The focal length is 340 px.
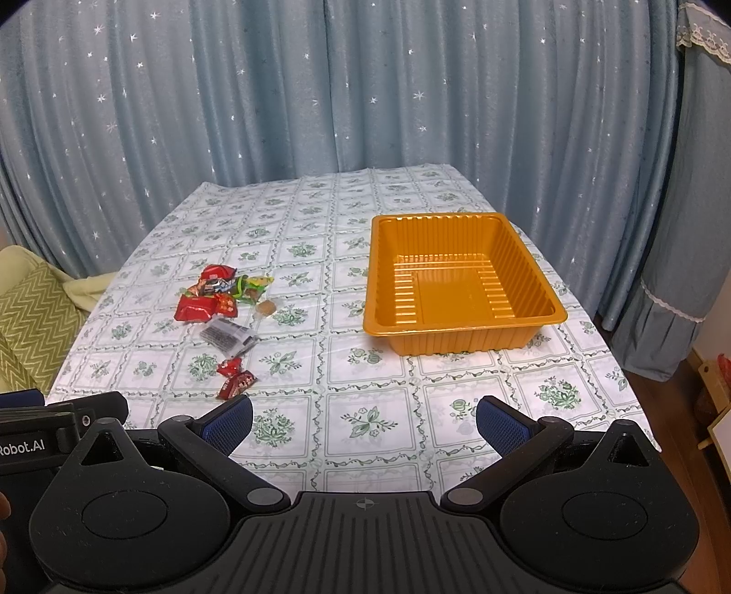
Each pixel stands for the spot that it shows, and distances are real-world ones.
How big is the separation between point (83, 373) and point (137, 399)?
15.3cm

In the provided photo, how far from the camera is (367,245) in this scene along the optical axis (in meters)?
0.58

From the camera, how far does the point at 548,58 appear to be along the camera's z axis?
2.198 ft

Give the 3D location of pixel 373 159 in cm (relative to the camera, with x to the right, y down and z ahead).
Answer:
(2.8, -47.9, 97.3)

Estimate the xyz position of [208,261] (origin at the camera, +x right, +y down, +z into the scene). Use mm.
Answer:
(-295, -104, 598)

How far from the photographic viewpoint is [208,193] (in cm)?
88.8

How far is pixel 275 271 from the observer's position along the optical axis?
54.7 centimetres

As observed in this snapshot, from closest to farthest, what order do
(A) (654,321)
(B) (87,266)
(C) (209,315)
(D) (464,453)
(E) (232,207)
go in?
(D) (464,453)
(C) (209,315)
(E) (232,207)
(A) (654,321)
(B) (87,266)

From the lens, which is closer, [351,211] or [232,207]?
[351,211]

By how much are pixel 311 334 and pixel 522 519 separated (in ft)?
1.28

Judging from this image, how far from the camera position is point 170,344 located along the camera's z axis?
1.419 ft

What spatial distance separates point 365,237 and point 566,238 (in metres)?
1.04

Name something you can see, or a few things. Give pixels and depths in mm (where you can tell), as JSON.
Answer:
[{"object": "table", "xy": [366, 457], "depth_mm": 294}, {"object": "orange tray", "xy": [462, 320]}]

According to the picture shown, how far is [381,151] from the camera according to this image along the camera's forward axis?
3.139ft

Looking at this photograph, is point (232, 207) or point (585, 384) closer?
point (585, 384)

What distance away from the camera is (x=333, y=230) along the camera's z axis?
63.5 centimetres

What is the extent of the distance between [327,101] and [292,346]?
74.4cm

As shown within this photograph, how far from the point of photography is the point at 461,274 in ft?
1.62
